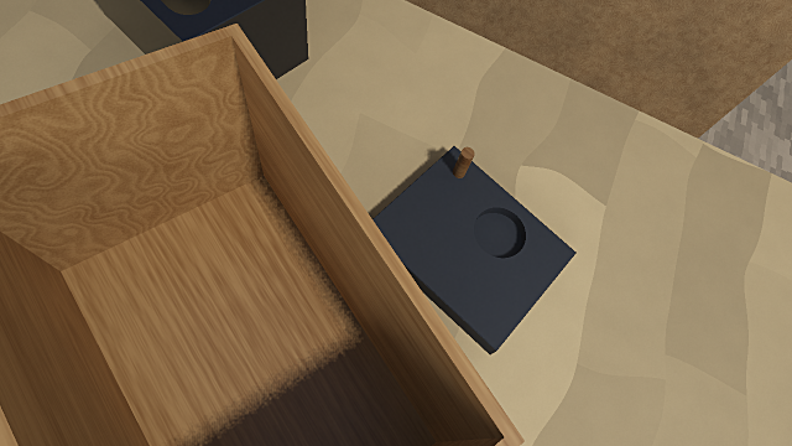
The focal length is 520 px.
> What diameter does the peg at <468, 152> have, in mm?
8
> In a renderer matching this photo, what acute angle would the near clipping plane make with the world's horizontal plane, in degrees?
24
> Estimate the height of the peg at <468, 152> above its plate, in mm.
24
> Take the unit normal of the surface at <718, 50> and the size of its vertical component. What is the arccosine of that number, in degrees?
90
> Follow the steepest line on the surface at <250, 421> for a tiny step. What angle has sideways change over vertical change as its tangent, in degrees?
90
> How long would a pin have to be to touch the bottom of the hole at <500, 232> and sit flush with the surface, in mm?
8
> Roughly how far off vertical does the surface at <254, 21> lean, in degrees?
0
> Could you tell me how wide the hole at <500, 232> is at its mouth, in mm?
33
